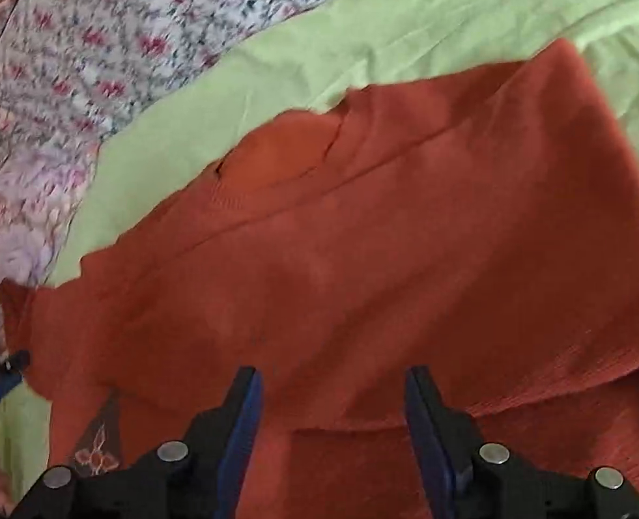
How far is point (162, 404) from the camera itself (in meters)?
0.242

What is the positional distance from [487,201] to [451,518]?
0.490 feet

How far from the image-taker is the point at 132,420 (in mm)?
251

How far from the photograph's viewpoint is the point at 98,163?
621 mm

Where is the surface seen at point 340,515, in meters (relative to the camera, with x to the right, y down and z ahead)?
(0.008, 0.109, 0.146)

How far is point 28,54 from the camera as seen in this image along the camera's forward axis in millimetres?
487

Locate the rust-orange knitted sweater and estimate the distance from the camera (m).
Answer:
(400,249), 0.201 m

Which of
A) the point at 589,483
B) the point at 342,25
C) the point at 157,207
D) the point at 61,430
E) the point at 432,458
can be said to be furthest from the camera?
the point at 157,207

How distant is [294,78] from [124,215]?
28.1 cm

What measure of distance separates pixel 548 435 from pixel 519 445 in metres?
0.011

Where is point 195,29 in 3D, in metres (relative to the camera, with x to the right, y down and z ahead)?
(-0.165, -0.305, 0.452)

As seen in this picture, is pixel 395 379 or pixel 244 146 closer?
pixel 395 379

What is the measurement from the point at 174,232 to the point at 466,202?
246mm

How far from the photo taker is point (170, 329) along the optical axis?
275 mm

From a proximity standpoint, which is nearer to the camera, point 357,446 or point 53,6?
point 357,446

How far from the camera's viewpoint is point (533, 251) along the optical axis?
144 mm

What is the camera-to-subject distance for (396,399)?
0.155 metres

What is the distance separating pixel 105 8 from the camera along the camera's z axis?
415 mm
